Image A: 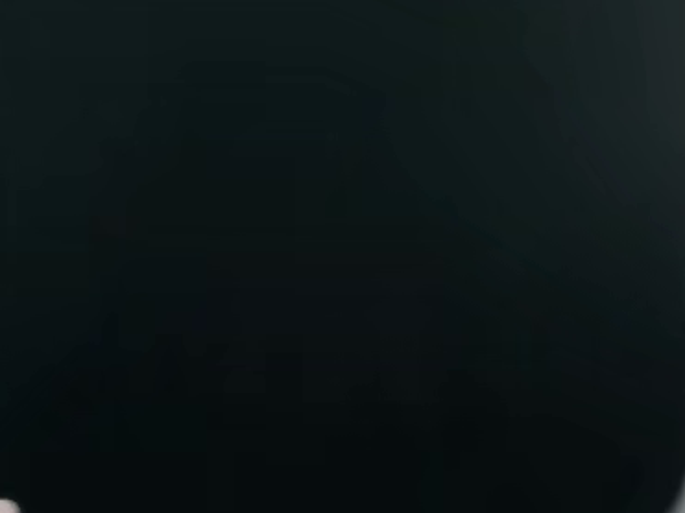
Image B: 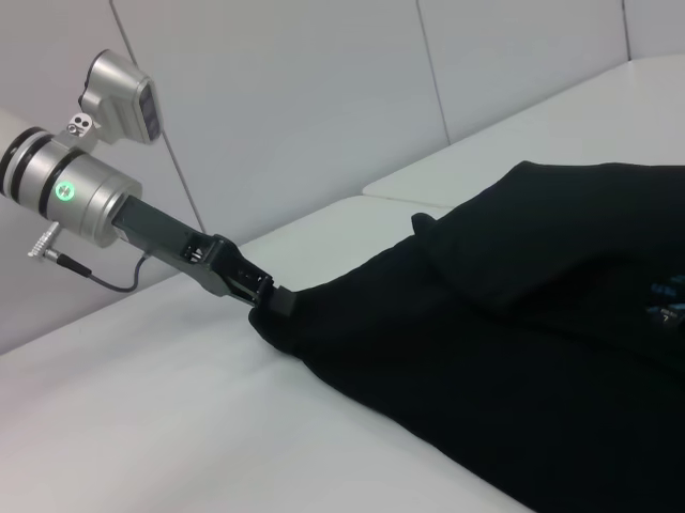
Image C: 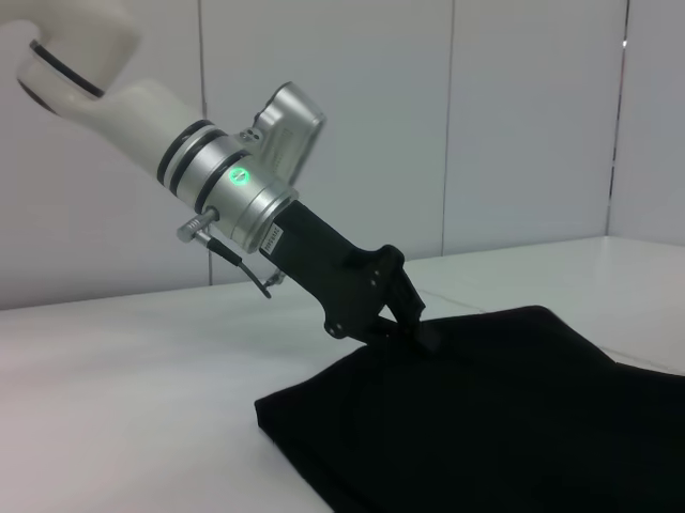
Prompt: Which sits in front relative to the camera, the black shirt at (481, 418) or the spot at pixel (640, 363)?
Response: The black shirt at (481, 418)

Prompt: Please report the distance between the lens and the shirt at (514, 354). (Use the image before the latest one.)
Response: 40.2 centimeters

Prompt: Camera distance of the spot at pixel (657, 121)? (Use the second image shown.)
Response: 76.5 centimeters

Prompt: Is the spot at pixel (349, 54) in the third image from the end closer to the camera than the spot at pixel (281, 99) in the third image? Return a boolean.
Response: True

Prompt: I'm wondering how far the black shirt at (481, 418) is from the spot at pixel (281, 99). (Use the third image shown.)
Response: 27.1 centimeters

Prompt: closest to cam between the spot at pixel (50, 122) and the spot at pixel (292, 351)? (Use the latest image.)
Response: The spot at pixel (292, 351)

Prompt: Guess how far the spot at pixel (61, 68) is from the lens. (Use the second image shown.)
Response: 68.0 centimeters

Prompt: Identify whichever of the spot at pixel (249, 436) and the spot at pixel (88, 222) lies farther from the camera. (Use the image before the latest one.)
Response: The spot at pixel (88, 222)

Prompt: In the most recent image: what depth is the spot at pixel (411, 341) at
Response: 50.0 centimeters

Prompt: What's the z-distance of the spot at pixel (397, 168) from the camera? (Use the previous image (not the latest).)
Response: 91.6 centimeters

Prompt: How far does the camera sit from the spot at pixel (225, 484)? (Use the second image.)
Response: 37.0 centimeters

